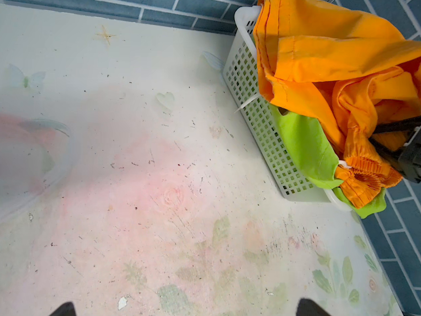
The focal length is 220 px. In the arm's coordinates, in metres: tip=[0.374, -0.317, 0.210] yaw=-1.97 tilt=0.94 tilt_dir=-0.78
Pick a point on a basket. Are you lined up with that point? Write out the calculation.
Basket: pixel (241, 78)
Spot straight below the gripper: (105, 288)
Error right in the picture ≈ 0.192 m
Error up in the picture ≈ 0.324 m
Picture right, in the arm's axes = (cos(yaw), sin(yaw)) = (cos(-1.97), sin(-1.97)) = (-0.389, -0.921)
Picture up, in the arm's axes = (-sin(yaw), cos(yaw)) = (0.921, -0.389)
Move = error right × picture right + error up × picture up = 0.192 × (-0.389, -0.921) + 0.324 × (0.921, -0.389) = (0.224, -0.303) m
Goal = tip + move = (0.374, -0.317) + (0.224, -0.303) = (0.598, -0.620) m
Length of the move = √(0.224² + (-0.303)²) = 0.377 m
Lined up (within 0.02 m)? 0.377 ≥ 0.02, so no
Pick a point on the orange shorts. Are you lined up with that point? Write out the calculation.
Orange shorts: pixel (325, 65)
Spot straight below the gripper: (105, 288)
Error right in the picture ≈ 0.215 m
Error up in the picture ≈ 0.245 m
Picture right, in the arm's axes = (cos(yaw), sin(yaw)) = (cos(-1.97), sin(-1.97)) = (-0.389, -0.921)
Picture up, in the arm's axes = (-sin(yaw), cos(yaw)) = (0.921, -0.389)
Move = error right × picture right + error up × picture up = 0.215 × (-0.389, -0.921) + 0.245 × (0.921, -0.389) = (0.142, -0.293) m
Goal = tip + move = (0.374, -0.317) + (0.142, -0.293) = (0.516, -0.610) m
Length of the move = √(0.142² + (-0.293)²) = 0.326 m
Lined up (within 0.02 m)? 0.326 ≥ 0.02, so no
